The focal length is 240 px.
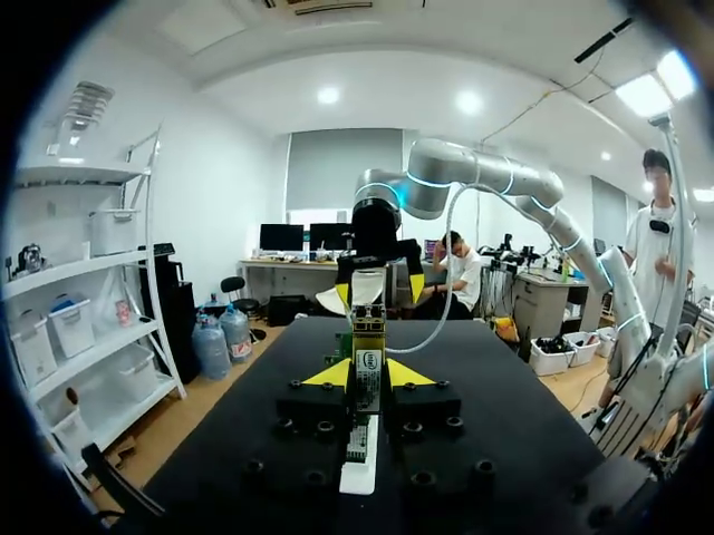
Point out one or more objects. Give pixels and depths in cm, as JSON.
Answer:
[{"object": "boards", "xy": [368, 361], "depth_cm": 10.6}]

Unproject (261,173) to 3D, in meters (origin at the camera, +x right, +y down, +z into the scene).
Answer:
(-1.486, -1.391, 2.840)

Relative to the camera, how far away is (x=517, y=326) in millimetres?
1888

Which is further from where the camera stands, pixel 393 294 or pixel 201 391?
pixel 393 294

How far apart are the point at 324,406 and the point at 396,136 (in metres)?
3.420

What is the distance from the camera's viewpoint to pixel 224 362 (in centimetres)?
143.0

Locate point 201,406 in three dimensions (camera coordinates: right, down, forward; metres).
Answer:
(-1.077, 0.866, 1.048)

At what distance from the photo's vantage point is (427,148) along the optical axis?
41.2 cm

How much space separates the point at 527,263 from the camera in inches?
76.34

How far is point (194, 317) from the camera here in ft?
4.565

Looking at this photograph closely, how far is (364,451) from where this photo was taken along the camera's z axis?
223 millimetres

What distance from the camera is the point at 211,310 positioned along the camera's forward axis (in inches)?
65.77

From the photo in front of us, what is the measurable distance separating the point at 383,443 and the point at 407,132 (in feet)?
11.213

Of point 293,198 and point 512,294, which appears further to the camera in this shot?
point 293,198

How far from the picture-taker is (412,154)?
1.440 feet

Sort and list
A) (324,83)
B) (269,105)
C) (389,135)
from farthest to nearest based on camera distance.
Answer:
1. (389,135)
2. (269,105)
3. (324,83)

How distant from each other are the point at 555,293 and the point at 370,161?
8.916 ft

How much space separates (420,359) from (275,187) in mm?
3341
